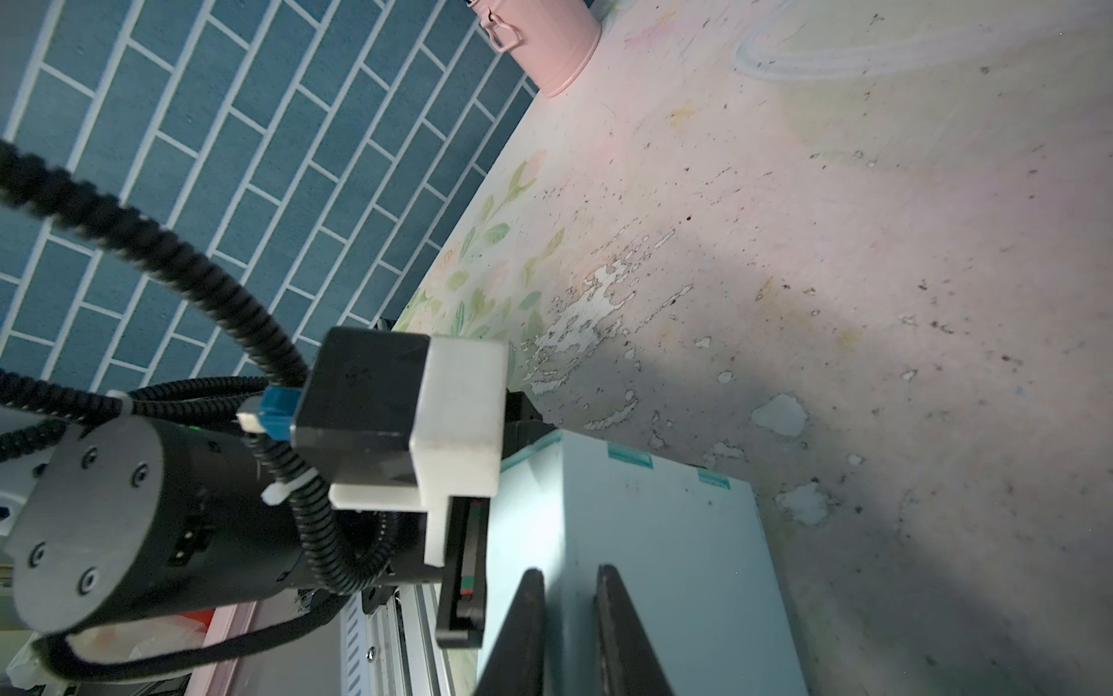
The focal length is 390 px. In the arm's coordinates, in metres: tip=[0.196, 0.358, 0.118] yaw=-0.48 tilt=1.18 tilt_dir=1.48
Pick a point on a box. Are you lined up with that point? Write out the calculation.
Box: at (651, 542)
Going straight down, the gripper lands at: (561, 588)
Error right in the picture ≈ 0.010 m
Error up in the picture ≈ 0.012 m
Picture right, in the arm's axes = (cos(yaw), sin(yaw)) = (cos(-0.48), sin(-0.48)) = (0.887, -0.462)
Picture up, in the arm's axes = (-sin(yaw), cos(yaw)) = (0.462, 0.887)
Move = error right * picture right + error up * picture up = 0.010 * (0.887, -0.462) + 0.012 * (0.462, 0.887) = (0.014, 0.006) m
New position = tip + move = (0.196, 0.358) + (0.014, 0.006) = (0.210, 0.364) m
Distance to move = sqrt(0.014^2 + 0.006^2) = 0.015 m
Lined up (within 0.02 m)? 0.015 < 0.02, so yes
